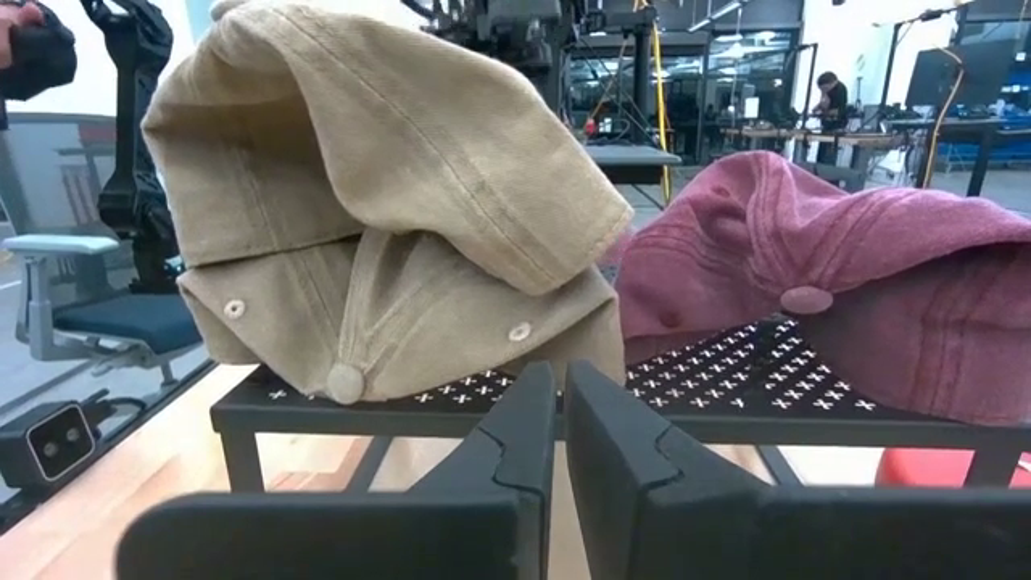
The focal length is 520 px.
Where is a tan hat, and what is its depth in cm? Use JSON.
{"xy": [398, 210], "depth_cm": 19.0}
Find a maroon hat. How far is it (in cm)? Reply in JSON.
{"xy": [893, 265], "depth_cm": 20.0}
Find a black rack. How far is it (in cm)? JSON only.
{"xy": [746, 389], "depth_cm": 24.2}
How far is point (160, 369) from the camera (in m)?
1.334
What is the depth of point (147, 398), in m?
0.504
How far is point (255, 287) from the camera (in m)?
0.230
